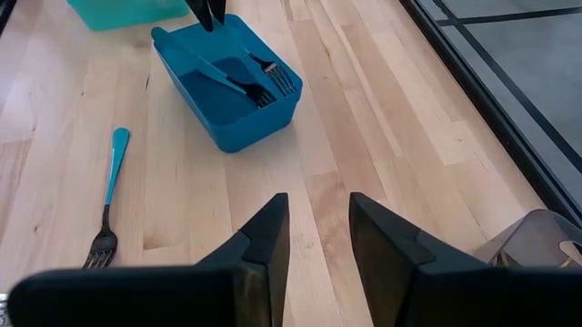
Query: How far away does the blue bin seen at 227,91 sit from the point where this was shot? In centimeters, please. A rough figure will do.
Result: roughly 43 centimeters
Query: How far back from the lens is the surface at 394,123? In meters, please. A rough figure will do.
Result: roughly 0.42 meters
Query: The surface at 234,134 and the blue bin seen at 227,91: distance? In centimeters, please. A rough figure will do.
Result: roughly 12 centimeters
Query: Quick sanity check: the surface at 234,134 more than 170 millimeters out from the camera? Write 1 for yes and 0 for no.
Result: 1
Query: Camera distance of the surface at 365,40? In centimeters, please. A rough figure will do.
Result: roughly 52 centimeters
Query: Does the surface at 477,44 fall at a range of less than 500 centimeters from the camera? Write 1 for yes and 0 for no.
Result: 1
